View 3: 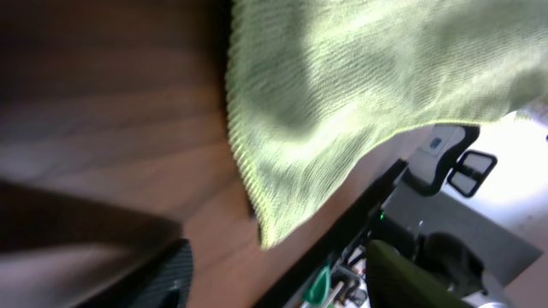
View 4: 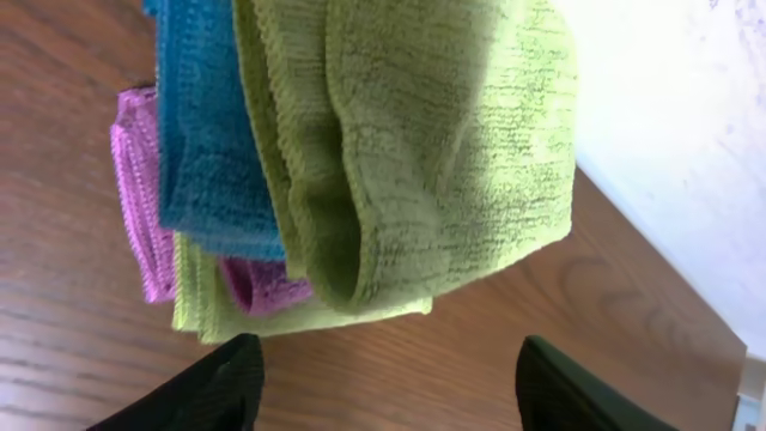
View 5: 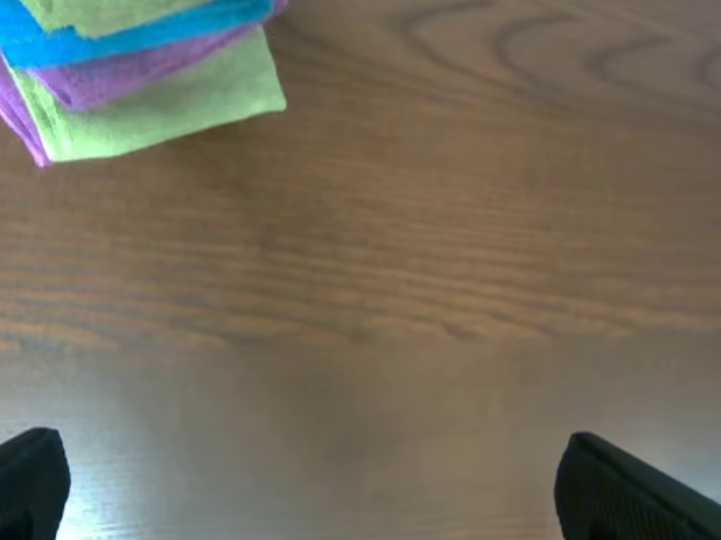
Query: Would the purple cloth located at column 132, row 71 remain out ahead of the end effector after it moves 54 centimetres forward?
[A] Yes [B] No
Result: B
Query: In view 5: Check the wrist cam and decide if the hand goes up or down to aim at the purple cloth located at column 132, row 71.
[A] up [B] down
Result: A
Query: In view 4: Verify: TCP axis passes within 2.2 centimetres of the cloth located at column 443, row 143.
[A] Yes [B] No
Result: B
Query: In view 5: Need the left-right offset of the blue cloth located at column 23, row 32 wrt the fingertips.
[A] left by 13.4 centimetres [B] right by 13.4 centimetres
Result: A
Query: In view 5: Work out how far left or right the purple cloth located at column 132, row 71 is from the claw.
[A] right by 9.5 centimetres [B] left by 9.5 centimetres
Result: B
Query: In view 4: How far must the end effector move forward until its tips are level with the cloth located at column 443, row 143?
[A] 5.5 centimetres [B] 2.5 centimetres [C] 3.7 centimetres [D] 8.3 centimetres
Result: A
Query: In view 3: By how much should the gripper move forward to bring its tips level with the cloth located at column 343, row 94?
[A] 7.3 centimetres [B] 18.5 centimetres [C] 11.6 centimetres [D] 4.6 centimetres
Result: D
